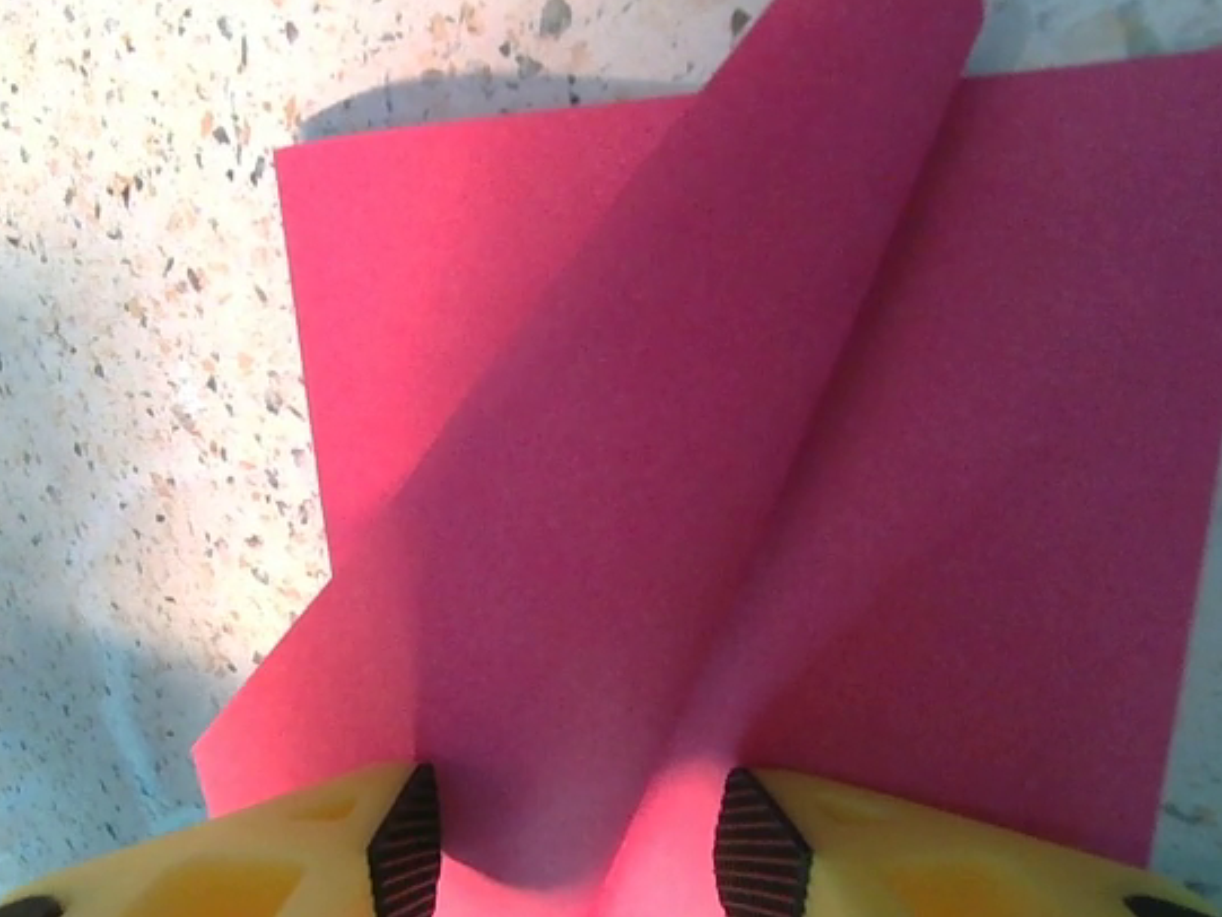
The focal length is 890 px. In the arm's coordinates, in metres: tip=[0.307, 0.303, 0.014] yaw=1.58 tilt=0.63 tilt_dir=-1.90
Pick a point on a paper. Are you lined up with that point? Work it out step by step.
Paper: pixel (769, 414)
Where the gripper would land, going straight down: (596, 799)
Offset right in the image ≈ 0.016 m
Offset up in the image ≈ 0.043 m
Image right, in the arm's axes = (cos(yaw), sin(yaw)) = (cos(1.58), sin(1.58)) = (-0.009, 1.000)
Image up, in the arm's axes = (-sin(yaw), cos(yaw)) = (-1.000, -0.009)
Move = offset right × image right + offset up × image up = 0.016 × (-0.009, 1.000) + 0.043 × (-1.000, -0.009) = (-0.043, 0.016) m
Goal = tip + move = (0.307, 0.303) + (-0.043, 0.016) = (0.264, 0.319) m
Length of the move = √((-0.043)² + 0.016²) = 0.046 m
Lined up (within 0.02 m)? 0.046 ≥ 0.02, so no
